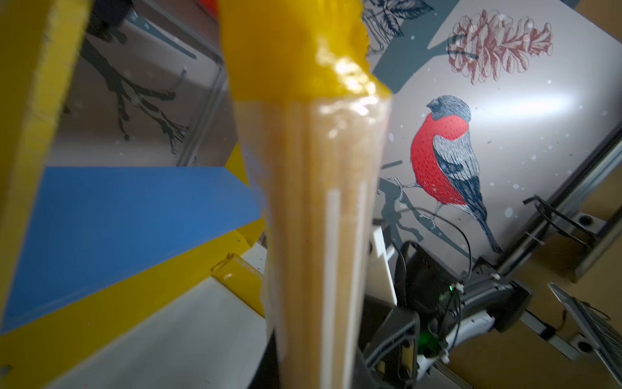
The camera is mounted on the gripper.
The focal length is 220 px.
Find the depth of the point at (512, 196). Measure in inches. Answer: 24.1 in
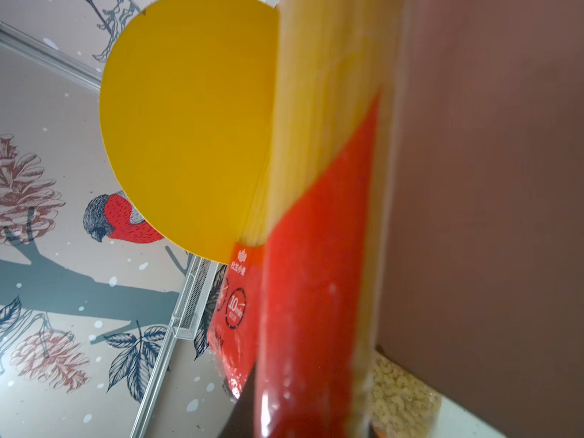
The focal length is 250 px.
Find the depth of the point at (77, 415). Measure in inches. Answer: 24.6 in
